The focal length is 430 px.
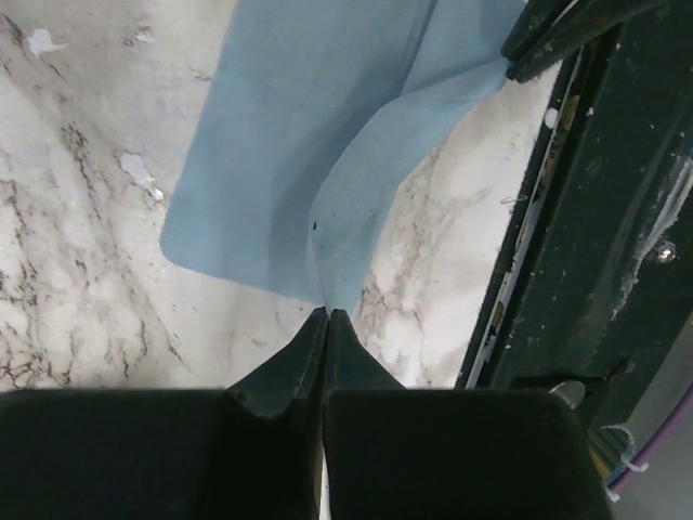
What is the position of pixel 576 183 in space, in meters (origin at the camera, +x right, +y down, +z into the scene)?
(0.105, -0.038, 0.194)

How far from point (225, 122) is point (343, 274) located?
0.073 metres

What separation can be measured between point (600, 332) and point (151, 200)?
242mm

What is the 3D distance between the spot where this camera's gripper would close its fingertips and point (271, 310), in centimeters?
4.3

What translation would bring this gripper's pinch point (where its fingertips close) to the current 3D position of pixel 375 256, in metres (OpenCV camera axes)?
(0.017, -0.023, 0.034)

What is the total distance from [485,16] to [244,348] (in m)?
0.157

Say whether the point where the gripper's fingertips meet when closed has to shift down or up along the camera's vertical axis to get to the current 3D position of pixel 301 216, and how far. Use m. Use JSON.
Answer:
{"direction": "up", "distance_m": 0.038}

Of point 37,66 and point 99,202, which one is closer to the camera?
point 37,66

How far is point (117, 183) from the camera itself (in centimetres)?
14.3

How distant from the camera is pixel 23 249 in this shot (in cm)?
14.5

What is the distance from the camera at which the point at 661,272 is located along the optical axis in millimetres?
230

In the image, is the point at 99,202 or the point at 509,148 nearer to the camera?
the point at 99,202

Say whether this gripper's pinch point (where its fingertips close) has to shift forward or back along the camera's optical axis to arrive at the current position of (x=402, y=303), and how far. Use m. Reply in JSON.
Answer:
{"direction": "forward", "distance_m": 0.050}

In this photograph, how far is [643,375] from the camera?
27.3 centimetres

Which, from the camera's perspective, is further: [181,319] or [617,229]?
[617,229]

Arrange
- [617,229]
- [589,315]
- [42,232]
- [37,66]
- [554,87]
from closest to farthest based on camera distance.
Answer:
[37,66] < [42,232] < [554,87] < [617,229] < [589,315]

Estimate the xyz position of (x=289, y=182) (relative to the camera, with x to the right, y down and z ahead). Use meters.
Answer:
(-0.022, -0.031, 0.158)

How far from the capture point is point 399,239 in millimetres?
182

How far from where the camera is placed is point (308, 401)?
72 millimetres

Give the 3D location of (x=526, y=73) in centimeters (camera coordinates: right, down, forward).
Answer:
(4.8, -5.2, 11.4)

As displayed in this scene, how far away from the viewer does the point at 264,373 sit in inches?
3.50

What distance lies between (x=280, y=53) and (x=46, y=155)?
82mm

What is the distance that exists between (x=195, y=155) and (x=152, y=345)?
0.269 ft

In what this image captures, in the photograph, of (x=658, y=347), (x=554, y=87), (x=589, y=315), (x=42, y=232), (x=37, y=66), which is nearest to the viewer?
(x=37, y=66)

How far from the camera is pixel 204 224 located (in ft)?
0.515

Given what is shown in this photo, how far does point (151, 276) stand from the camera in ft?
0.529

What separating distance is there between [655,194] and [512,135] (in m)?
0.093
